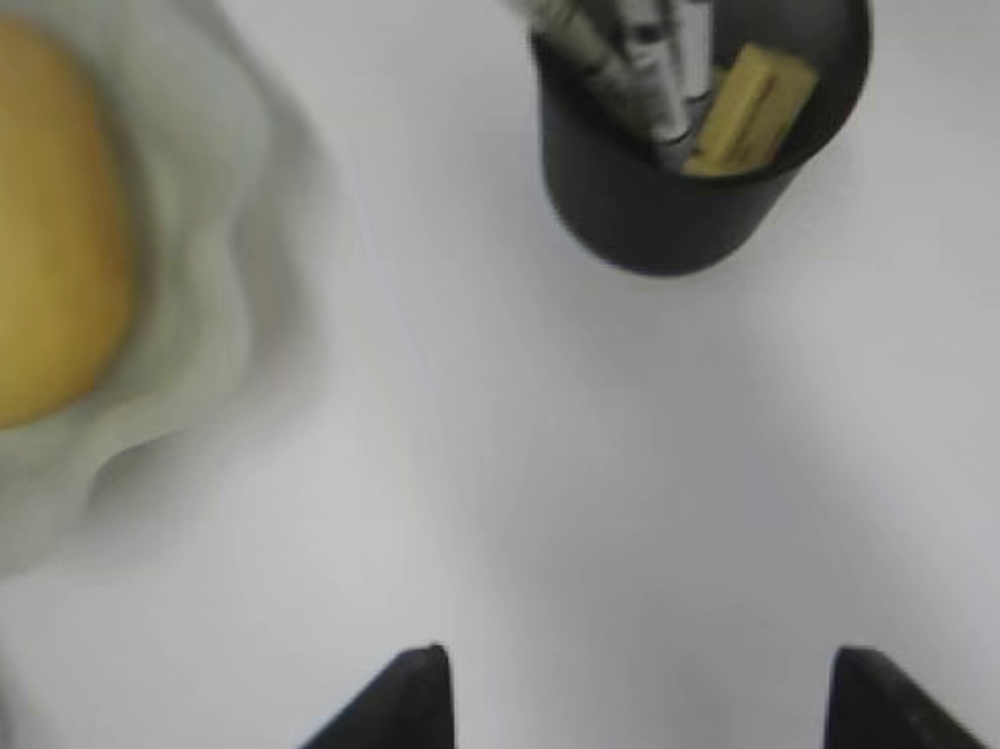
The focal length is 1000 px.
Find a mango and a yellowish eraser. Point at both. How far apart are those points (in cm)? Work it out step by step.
Mango: at (25, 226), depth ≈ 27.3 cm
Yellowish eraser: at (752, 106), depth ≈ 27.3 cm
Difference across the image ≈ 19.9 cm
Depth difference = 27.3 - 27.3 = 0.0 cm
Straight-line distance = √(difference across the image² + depth difference²) = √(19.9² + 0.0²) = 19.9 cm
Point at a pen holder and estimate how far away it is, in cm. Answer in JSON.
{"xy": [656, 194], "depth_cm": 25.4}
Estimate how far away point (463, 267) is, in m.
0.330
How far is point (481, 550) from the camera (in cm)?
32.6
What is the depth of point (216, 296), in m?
0.295
